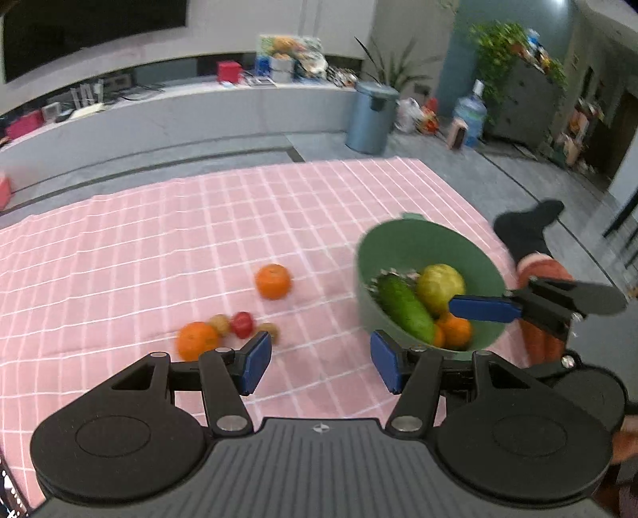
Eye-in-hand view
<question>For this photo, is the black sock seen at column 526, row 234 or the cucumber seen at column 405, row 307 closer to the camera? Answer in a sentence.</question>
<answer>Between the black sock seen at column 526, row 234 and the cucumber seen at column 405, row 307, the one closer to the camera is the cucumber.</answer>
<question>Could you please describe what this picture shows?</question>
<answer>A black robotic device with blue-tipped grippers is positioned over a pink checked cloth, with a green bowl of produce and several loose round fruits on it, in a room with plants and a bin in the background.</answer>
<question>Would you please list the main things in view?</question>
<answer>Robot grippers, pink checked cloth, green bowl, produce, bin, plants, water bottle, dark screen.</answer>
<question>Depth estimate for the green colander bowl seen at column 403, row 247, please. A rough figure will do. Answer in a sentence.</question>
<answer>The camera is separated from the green colander bowl seen at column 403, row 247 by 398 millimeters.</answer>
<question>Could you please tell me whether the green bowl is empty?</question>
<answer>No, the green bowl has produce in it.</answer>
